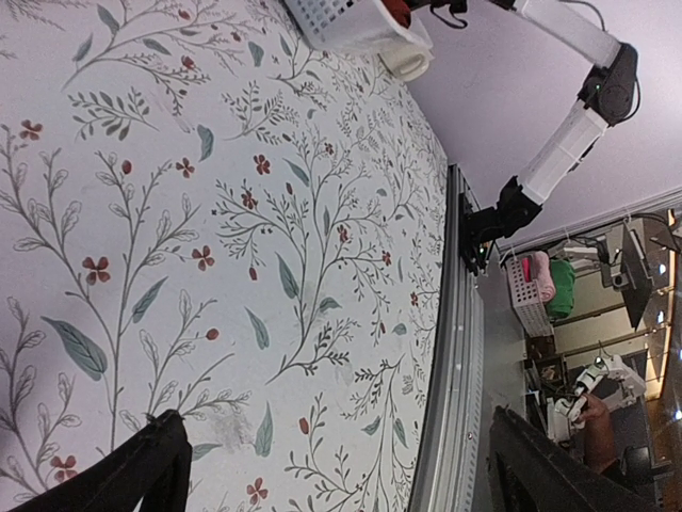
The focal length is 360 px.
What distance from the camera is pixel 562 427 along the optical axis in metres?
0.902

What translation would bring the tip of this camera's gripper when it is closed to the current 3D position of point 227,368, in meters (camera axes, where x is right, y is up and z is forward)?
(-0.059, -0.011, 0.086)

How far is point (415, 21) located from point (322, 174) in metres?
0.366

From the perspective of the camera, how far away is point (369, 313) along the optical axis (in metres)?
0.309

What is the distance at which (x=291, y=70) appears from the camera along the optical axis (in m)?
0.327

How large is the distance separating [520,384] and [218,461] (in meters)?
0.814

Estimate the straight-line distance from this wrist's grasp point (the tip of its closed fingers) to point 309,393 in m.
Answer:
0.136

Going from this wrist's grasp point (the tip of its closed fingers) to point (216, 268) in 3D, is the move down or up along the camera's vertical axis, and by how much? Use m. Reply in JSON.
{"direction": "up", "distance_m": 0.042}

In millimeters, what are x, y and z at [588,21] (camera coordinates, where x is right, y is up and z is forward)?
(364, 332, 369)

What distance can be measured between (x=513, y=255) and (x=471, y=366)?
0.564m

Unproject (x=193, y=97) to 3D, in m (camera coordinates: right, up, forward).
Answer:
(-0.096, 0.101, 0.214)

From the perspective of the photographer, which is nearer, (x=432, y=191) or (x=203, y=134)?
(x=203, y=134)

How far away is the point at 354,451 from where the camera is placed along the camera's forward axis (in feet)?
0.776

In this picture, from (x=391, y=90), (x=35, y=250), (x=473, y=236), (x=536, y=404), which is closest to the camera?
(x=35, y=250)

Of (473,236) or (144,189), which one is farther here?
(473,236)

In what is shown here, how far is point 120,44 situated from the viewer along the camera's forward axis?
0.172m

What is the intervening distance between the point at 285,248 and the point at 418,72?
500 mm

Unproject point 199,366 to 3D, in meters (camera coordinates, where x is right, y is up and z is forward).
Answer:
(-0.069, -0.058, 0.167)

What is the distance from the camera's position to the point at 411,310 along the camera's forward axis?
1.238 feet

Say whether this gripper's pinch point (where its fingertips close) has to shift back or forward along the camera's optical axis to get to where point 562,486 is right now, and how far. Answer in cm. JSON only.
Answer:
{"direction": "back", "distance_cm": 3.8}

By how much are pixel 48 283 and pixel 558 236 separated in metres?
1.026

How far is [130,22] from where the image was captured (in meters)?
0.181

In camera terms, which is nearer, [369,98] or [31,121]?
[31,121]

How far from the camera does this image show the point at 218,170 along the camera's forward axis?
0.711 ft

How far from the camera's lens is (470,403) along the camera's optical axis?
44.2 centimetres

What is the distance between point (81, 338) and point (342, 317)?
0.619ft

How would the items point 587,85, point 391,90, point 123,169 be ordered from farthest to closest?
1. point 391,90
2. point 587,85
3. point 123,169
